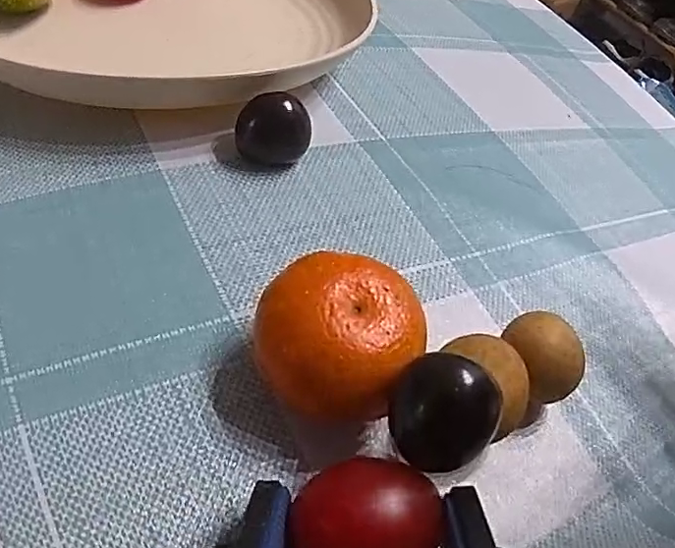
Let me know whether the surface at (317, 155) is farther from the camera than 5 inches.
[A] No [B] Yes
[B]
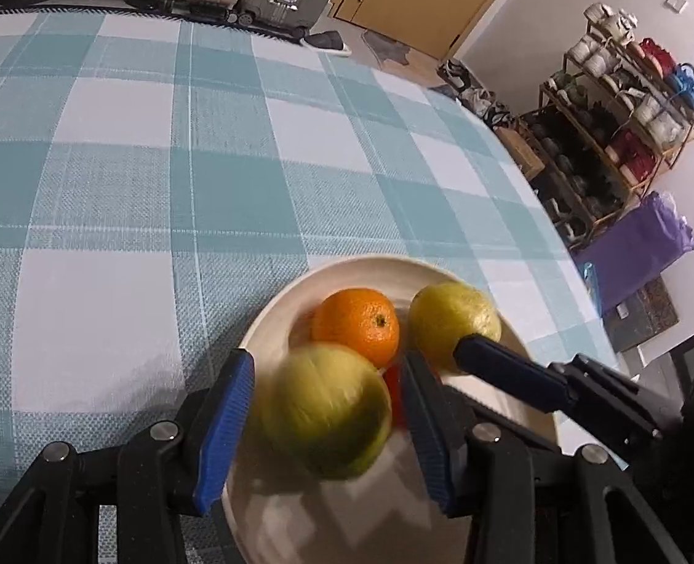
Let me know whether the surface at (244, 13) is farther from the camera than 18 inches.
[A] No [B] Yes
[B]
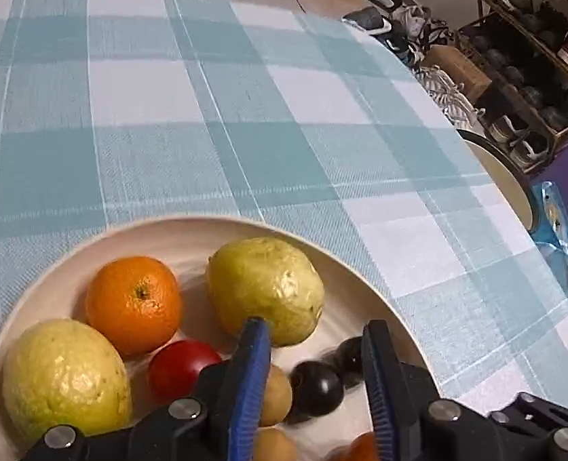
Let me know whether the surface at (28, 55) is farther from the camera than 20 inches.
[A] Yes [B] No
[B]
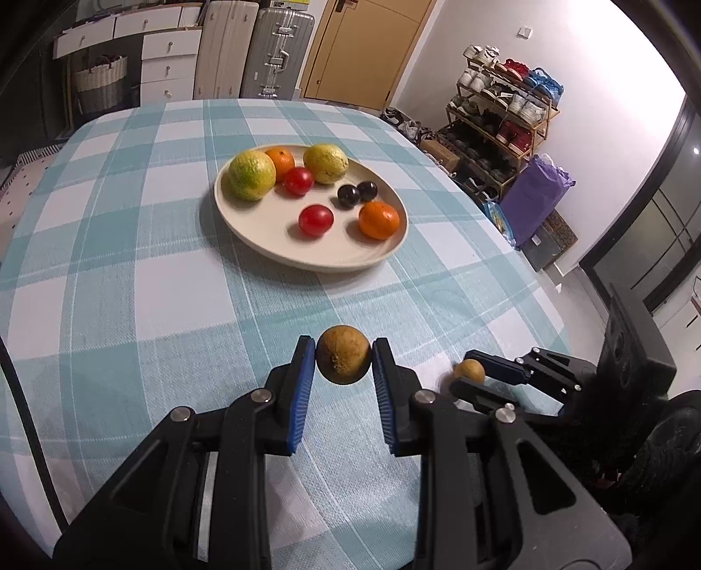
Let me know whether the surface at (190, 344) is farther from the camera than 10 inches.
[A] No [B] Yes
[A]
